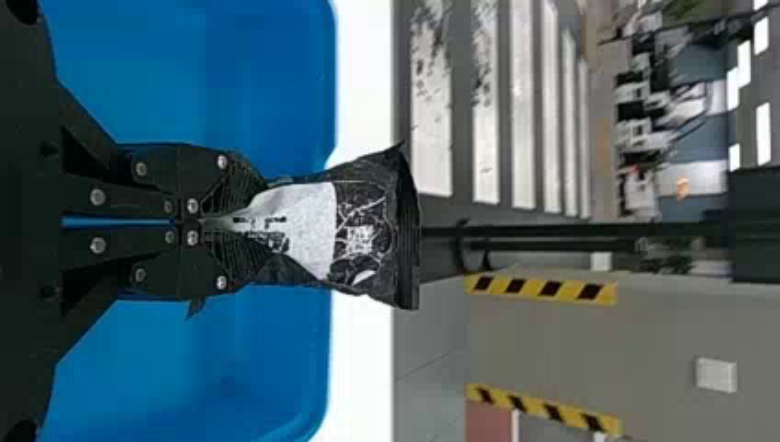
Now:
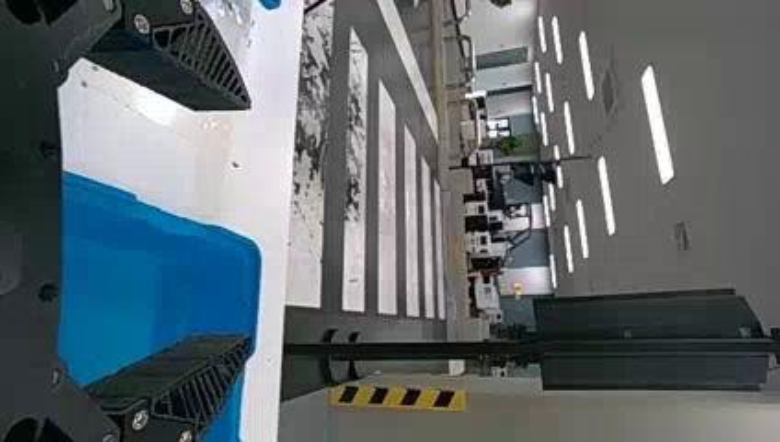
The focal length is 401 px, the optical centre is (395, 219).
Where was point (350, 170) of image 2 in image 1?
[478, 46]
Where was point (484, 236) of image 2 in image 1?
[641, 126]
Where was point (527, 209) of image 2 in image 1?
[703, 88]
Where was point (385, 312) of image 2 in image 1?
[520, 205]
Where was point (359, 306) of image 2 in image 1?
[492, 197]
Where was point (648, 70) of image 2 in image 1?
out of view
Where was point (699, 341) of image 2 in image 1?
out of view
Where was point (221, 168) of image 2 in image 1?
out of view
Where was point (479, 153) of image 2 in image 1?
[640, 20]
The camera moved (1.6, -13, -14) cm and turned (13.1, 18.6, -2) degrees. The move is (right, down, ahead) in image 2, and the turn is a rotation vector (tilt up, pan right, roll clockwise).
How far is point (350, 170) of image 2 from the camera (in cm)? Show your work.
Match in image 1: (478, 46)
Lens distortion: small
With the camera's turn undone = (478, 46) rotated by (-13.1, -18.6, 2) degrees = (349, 149)
Parallax in y = 149 − 170 = -21 px
Pixels from centre = 149 − 219 = -70 px
Depth = (focal length × move down − pixels from centre × move ahead) ÷ parallax = (401 × (-13) − (-70) × (-14)) ÷ (-21) = (-5213 − 980) ÷ (-21) = -6193 ÷ (-21) = 294.9 cm
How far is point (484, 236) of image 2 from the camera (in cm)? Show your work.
Match in image 1: (641, 126)
Lens distortion: small
With the camera's turn undone = (641, 126) rotated by (-13.1, -18.6, 2) degrees = (485, 231)
Parallax in y = 231 − 236 = -5 px, too small to triangulate
Estimated depth ≈ 706.5 cm
